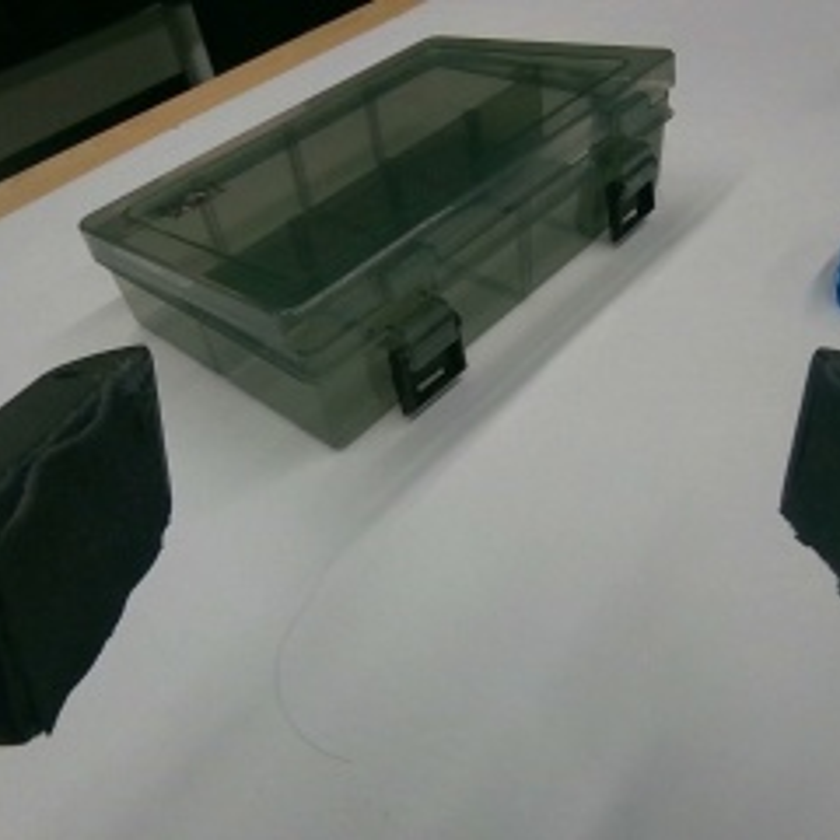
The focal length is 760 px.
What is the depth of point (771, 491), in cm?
20.8
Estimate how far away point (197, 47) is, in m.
1.755
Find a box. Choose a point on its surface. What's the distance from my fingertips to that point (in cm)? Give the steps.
Where the fingertips would meet: at (460, 387), depth ≈ 10.8 cm
Box: at (337, 246), depth ≈ 28.9 cm
Ahead = object depth - fingertip depth = 28.9 - 10.8 = 18.1 cm
Right of the fingertips ≈ -3.9 cm
Down from the fingertips ≈ -6.1 cm
Total distance = sqrt(ahead^2 + right^2 + down^2) = sqrt(18.1^2 + (-3.9)^2 + (-6.1)^2) = 19.5 cm
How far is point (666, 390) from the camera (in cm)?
24.1
